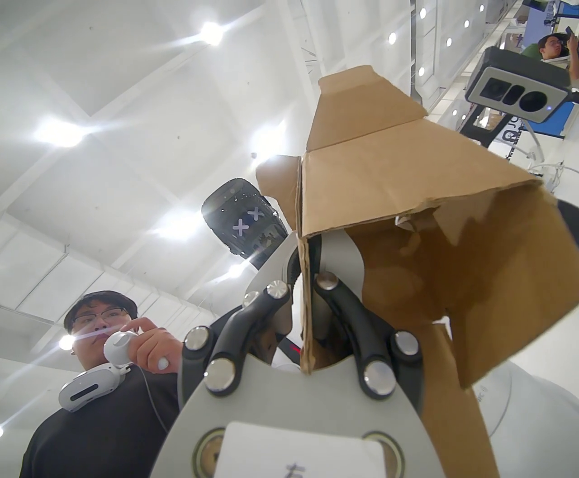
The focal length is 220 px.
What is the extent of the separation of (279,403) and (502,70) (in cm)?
23.7

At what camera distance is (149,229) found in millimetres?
3987

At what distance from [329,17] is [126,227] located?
4932 mm

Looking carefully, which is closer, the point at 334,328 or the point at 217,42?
the point at 334,328

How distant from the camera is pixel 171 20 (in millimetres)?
2632

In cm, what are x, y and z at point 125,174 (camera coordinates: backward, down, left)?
(-335.5, -87.6, 267.2)

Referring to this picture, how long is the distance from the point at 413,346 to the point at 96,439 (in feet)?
2.201

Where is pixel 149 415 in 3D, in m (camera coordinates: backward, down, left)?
(-0.451, 0.420, 0.320)

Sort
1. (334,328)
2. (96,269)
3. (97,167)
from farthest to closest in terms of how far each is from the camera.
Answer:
(96,269) > (97,167) > (334,328)

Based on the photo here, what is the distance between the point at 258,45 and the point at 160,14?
133.2cm

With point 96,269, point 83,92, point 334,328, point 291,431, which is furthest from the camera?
point 96,269

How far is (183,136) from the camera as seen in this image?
11.156 feet

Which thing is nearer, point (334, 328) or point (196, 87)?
point (334, 328)

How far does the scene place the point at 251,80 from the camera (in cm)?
334.4

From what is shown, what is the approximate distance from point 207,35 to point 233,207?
3660 millimetres

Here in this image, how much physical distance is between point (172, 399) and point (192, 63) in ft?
12.621

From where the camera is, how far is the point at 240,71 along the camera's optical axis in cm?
322.2

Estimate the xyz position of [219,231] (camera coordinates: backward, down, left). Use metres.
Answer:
(-0.516, 0.007, 0.172)

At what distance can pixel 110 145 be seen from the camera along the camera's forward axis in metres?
3.090

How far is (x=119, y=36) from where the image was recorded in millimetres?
2516

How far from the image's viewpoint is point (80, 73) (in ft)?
8.425

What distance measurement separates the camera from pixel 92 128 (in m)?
2.896

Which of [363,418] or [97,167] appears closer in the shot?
[363,418]
